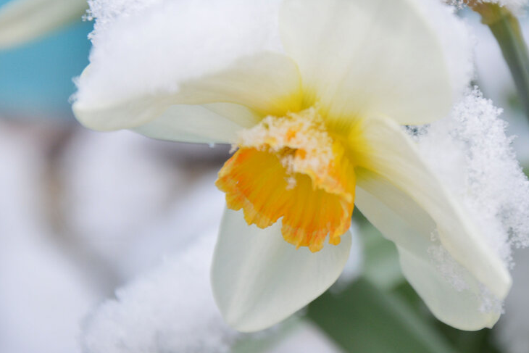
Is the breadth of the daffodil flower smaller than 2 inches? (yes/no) No
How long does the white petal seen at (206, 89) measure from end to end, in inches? About 1.4 inches
